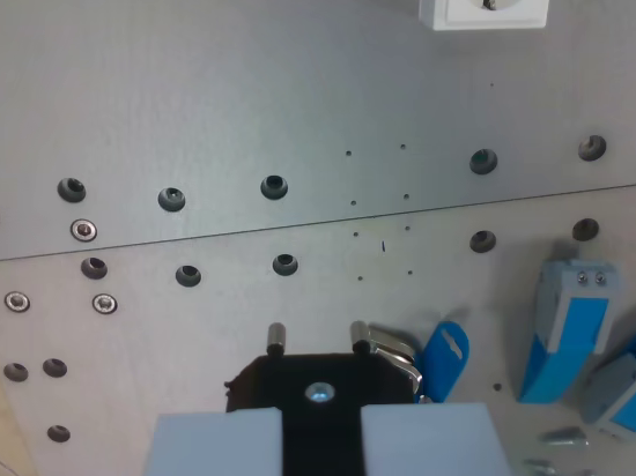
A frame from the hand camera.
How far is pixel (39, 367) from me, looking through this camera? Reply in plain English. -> The image puts pixel (39, 367) at a depth of 53.6 centimeters.
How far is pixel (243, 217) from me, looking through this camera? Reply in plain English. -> The image puts pixel (243, 217) at a depth of 48.1 centimeters.
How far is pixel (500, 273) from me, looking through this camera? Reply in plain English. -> The image puts pixel (500, 273) at a depth of 50.7 centimeters.
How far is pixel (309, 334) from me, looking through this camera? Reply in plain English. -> The image puts pixel (309, 334) at a depth of 52.7 centimeters.
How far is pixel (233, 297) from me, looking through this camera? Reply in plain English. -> The image puts pixel (233, 297) at a depth of 51.1 centimeters.
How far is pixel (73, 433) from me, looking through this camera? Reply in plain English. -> The image puts pixel (73, 433) at a depth of 56.8 centimeters.
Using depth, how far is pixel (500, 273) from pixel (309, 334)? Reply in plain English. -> From pixel (500, 273) to pixel (309, 334) it is 14.6 centimeters.
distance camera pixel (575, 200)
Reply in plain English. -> From the viewpoint of this photo, pixel (575, 200) is 48.2 centimeters away.
